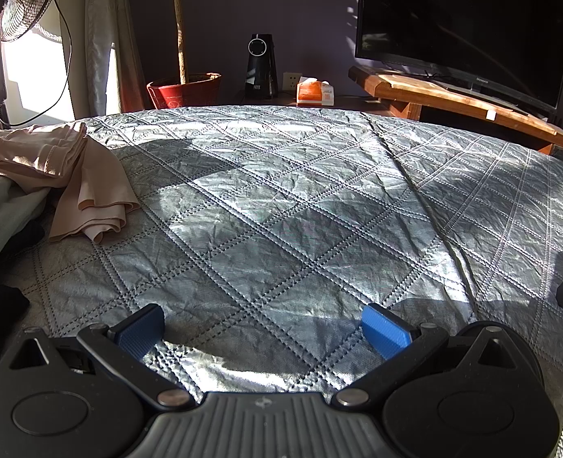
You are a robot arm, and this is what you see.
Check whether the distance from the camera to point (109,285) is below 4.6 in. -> No
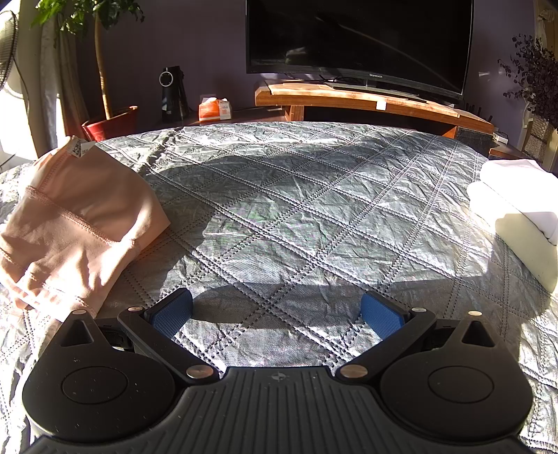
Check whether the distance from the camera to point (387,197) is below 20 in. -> Yes
